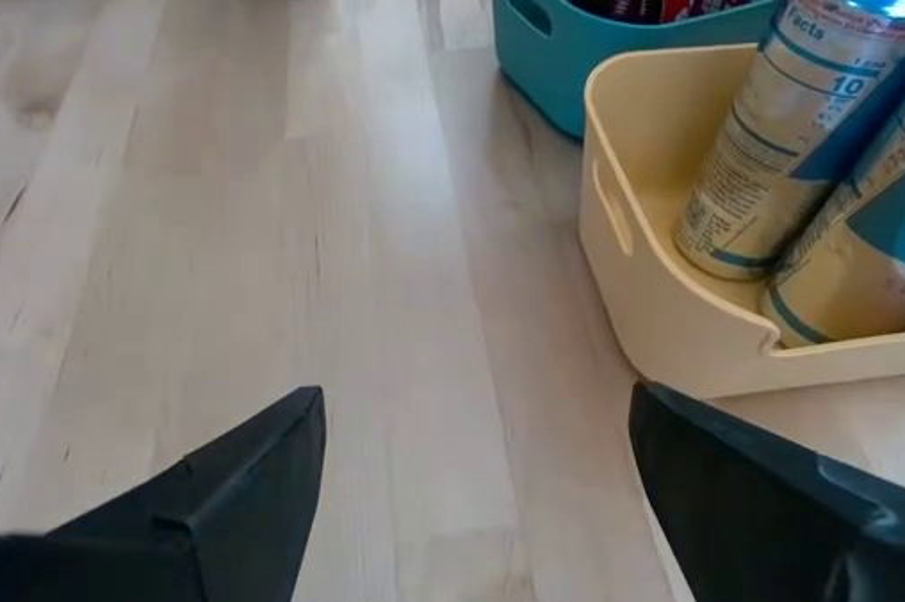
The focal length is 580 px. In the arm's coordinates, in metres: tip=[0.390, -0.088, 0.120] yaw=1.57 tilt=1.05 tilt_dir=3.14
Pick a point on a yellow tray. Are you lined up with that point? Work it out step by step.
Yellow tray: pixel (661, 303)
Going straight down, the gripper lands at: (458, 589)
Error right in the image ≈ 0.070 m
Error up in the image ≈ 0.076 m
Image right, in the arm's axes = (cos(yaw), sin(yaw)) = (cos(1.57), sin(1.57)) = (0.001, 1.000)
Image up, in the arm's axes = (-sin(yaw), cos(yaw)) = (-1.000, 0.001)
Move = error right × image right + error up × image up = 0.070 × (0.001, 1.000) + 0.076 × (-1.000, 0.001) = (-0.076, 0.070) m
Goal = tip + move = (0.390, -0.088) + (-0.076, 0.070) = (0.314, -0.018) m
Length of the move = √((-0.076)² + 0.070²) = 0.103 m
Lined up (within 0.02 m)? 0.103 ≥ 0.02, so no
